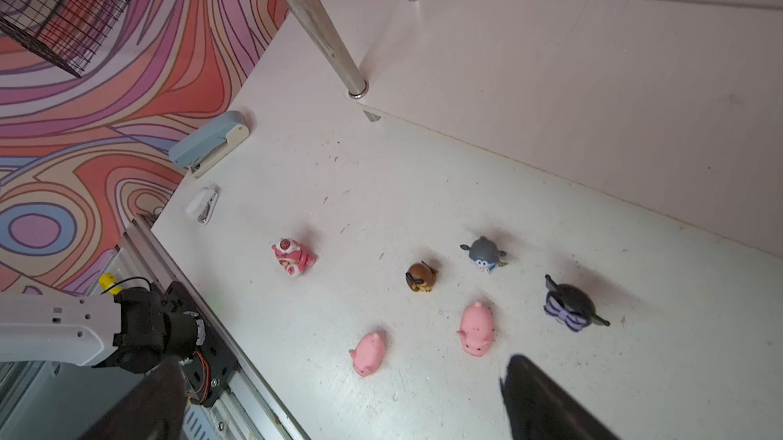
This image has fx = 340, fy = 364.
Leaving out the nearer of the brown figurine and the grey stapler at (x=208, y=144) to the camera, is the grey stapler the one left?

yes

With y measured upward from the image's bottom edge, is the y of the grey stapler greater than the y of the pink bear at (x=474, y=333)?

yes

Would a depth camera at this viewpoint give the grey stapler a greater depth reading than the brown figurine?

yes

To narrow the gap between the brown figurine and the grey stapler by nudging only the grey stapler, which side of the grey stapler do you touch, left or right, in the camera's view?

left

To make the pink bear's bounding box enclose the grey stapler as well, do you extend it on the left or right side?

left

If you read the image row by row starting at the top edge, which of the grey stapler or the brown figurine comes up first?

the grey stapler

